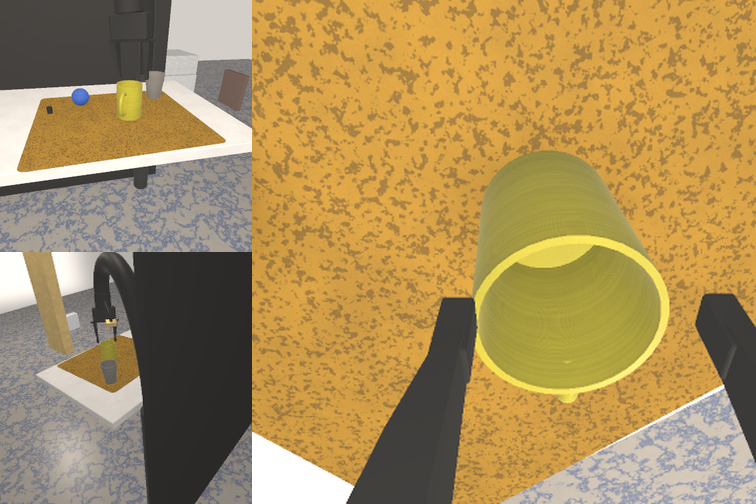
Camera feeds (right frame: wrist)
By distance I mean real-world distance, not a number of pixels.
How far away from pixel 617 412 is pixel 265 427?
0.853 feet

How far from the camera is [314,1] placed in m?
0.185

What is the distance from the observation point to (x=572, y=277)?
0.231 metres

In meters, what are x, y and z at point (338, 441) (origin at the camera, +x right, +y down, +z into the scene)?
(-0.125, 0.144, 0.327)

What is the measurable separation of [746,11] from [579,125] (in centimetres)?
9.0

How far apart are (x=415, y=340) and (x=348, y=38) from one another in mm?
176

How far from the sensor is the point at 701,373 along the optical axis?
297mm

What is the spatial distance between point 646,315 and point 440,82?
0.464 ft

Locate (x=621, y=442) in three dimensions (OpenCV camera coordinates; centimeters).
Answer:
(41.5, 67.1, 143.8)

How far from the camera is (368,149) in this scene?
216mm

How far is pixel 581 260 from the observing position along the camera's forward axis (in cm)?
24.0

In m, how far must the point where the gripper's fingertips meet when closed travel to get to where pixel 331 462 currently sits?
0.300

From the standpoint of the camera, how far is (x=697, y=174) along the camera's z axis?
222mm

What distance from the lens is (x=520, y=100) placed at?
8.02 inches

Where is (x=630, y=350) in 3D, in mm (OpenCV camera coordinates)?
(51, 39, 165)

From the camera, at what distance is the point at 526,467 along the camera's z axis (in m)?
0.348

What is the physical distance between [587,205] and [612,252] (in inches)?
2.56

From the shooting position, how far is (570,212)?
0.485 ft

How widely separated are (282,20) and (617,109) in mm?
156
